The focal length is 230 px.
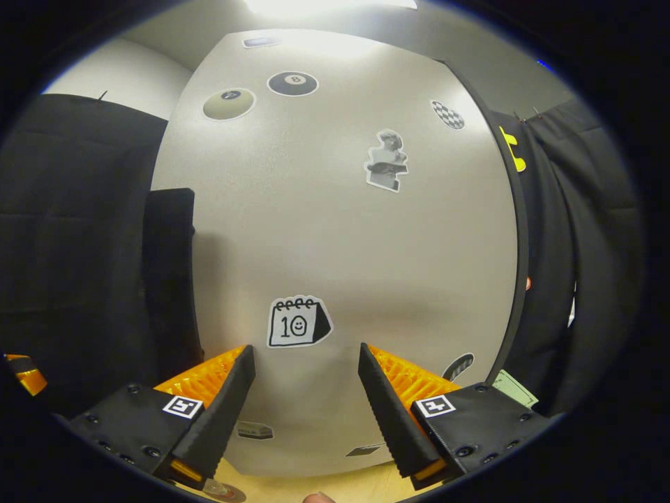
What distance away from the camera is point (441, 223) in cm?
15.3

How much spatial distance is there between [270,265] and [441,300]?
128 mm

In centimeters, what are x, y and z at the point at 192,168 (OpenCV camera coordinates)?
(-9.6, -6.7, 12.0)

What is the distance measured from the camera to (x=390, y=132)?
147 mm

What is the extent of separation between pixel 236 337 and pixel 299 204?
0.107 meters

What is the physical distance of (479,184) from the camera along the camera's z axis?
16.3 cm

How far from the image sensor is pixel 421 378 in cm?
8.9

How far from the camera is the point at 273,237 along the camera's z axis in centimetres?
13.1

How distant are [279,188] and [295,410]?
7.43 inches

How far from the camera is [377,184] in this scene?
0.470ft

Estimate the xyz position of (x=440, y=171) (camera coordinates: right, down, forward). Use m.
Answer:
(0.086, -0.072, 0.154)

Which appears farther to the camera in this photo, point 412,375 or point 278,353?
point 278,353

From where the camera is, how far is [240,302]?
12.7 cm

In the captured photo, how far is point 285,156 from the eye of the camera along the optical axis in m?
0.131

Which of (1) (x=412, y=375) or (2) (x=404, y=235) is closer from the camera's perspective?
(1) (x=412, y=375)

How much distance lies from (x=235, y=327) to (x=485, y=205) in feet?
0.754

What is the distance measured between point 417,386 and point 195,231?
0.530 ft

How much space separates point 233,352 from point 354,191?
0.140 m

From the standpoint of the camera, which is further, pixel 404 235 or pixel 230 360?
pixel 404 235

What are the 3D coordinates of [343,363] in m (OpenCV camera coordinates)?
(0.008, 0.089, 0.139)

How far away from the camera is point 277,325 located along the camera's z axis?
131mm
